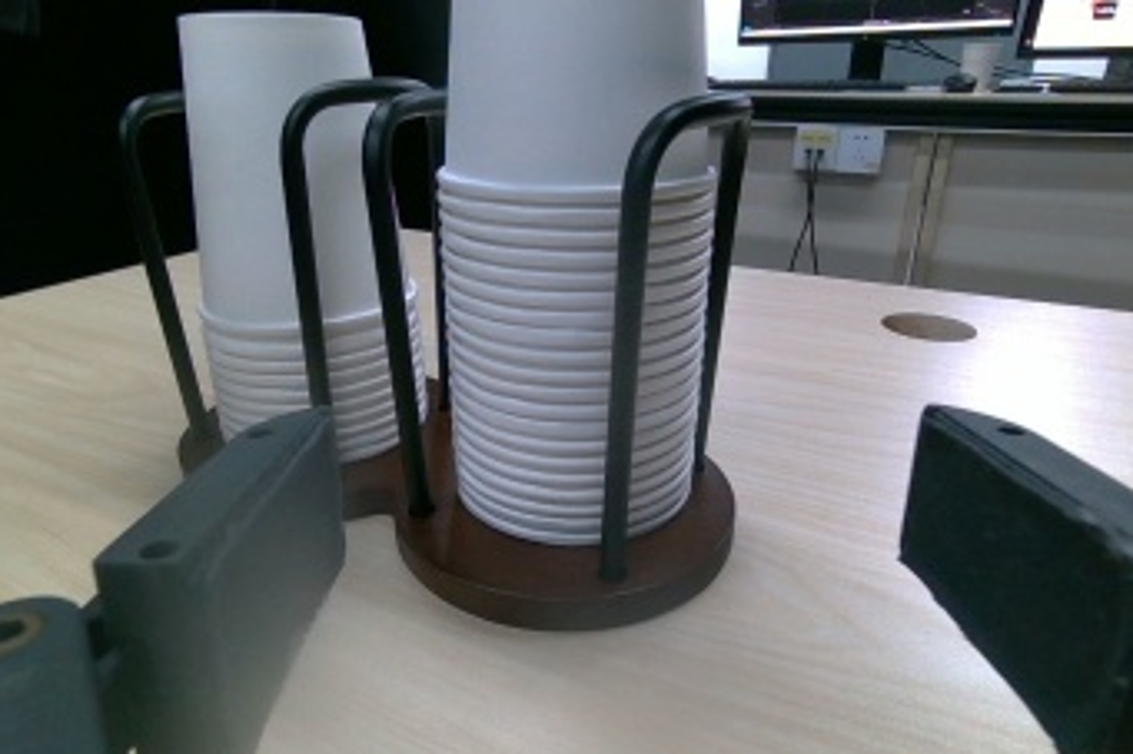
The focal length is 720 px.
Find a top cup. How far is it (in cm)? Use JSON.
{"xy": [569, 68], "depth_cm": 15.7}
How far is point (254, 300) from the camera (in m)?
0.225
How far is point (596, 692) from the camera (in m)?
0.172
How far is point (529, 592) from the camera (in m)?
0.188
